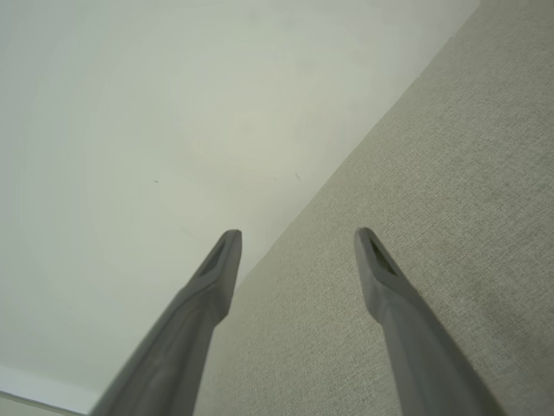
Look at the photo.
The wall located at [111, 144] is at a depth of 24.9 in.
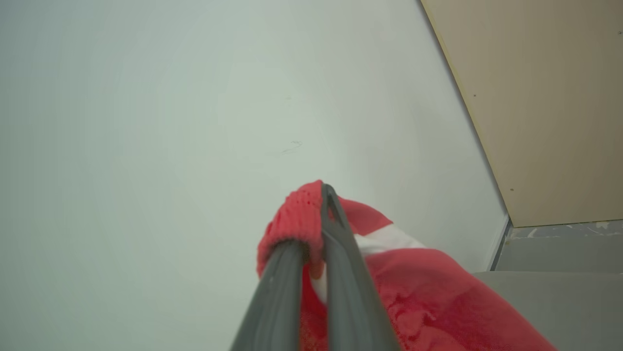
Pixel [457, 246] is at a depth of 34.4 in.
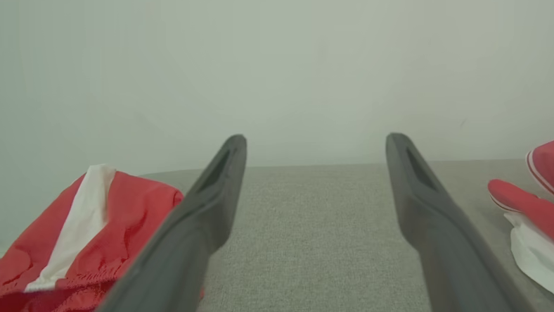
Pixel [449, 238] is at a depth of 2.9 in.
